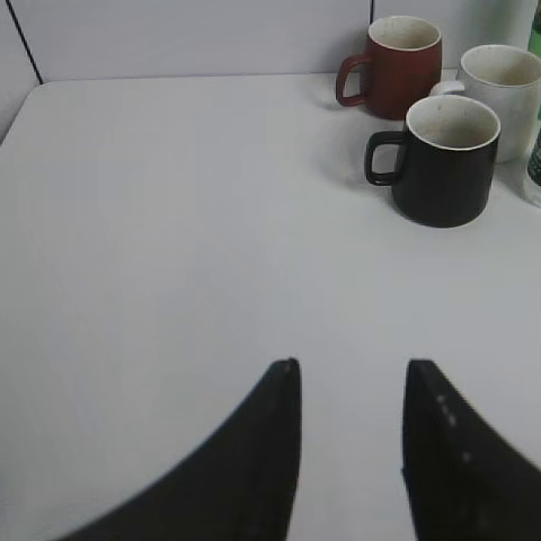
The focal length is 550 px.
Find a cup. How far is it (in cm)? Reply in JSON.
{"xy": [400, 59], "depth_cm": 56.5}
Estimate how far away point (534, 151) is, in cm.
49.9
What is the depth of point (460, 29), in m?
0.669
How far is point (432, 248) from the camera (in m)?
0.475
